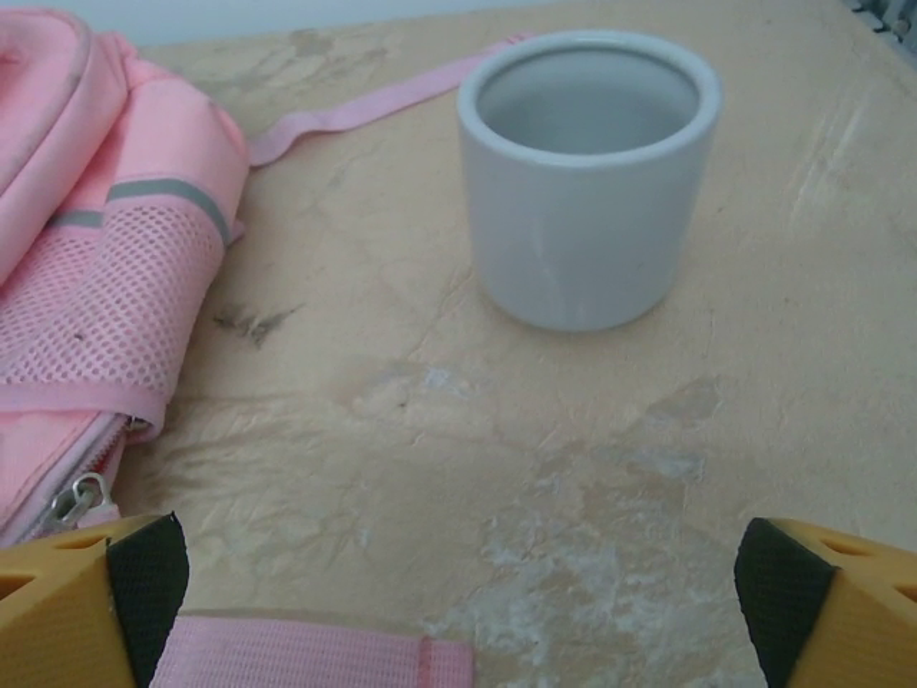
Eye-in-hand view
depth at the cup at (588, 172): 14.3 centimeters.
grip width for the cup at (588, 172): 7.0 centimeters.
